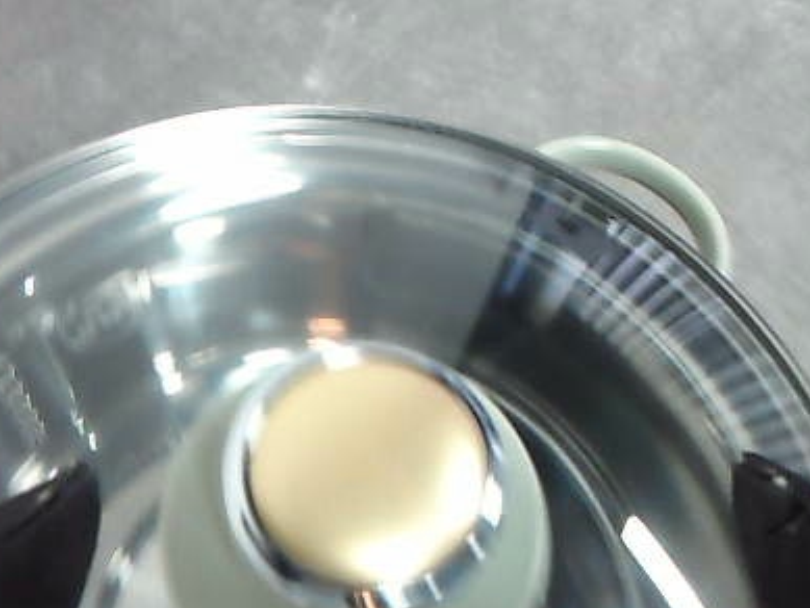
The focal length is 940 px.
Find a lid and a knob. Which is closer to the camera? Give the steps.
Lid: at (361, 319), depth ≈ 28.3 cm
Knob: at (361, 552), depth ≈ 14.8 cm
Depths: 14.8 < 28.3
Answer: knob
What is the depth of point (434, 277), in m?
0.275
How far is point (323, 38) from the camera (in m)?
0.460
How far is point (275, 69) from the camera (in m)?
0.447
